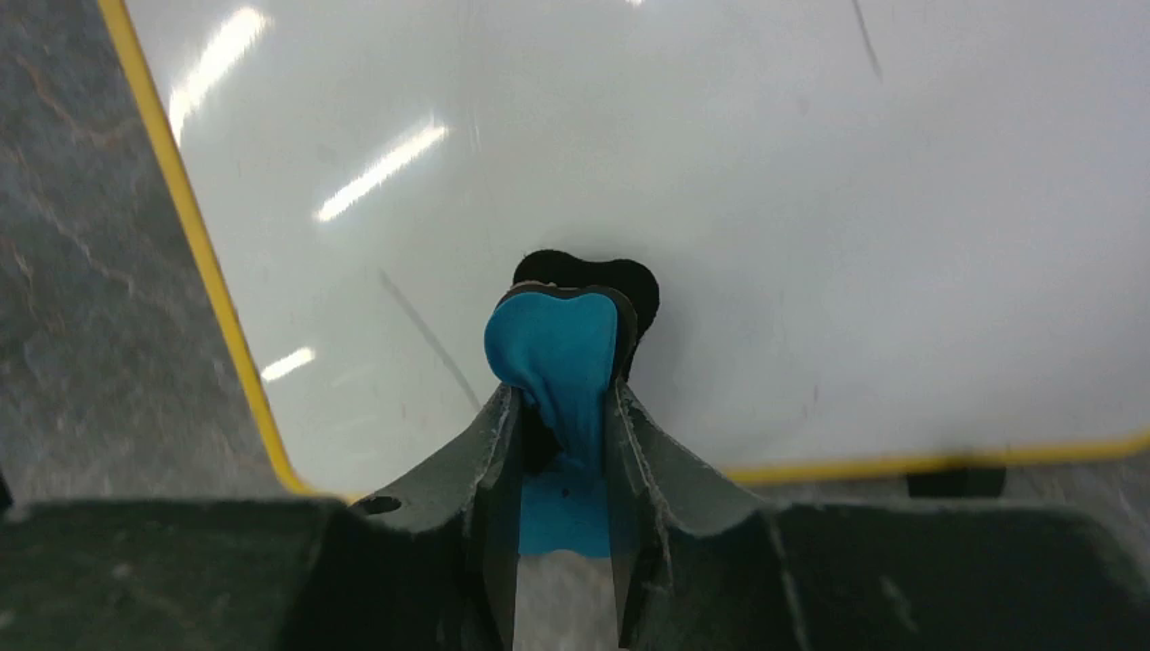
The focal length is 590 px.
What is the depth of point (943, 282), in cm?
17.0
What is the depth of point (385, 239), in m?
0.19
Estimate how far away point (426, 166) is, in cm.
18.1
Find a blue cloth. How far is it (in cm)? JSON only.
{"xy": [548, 338], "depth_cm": 13.5}
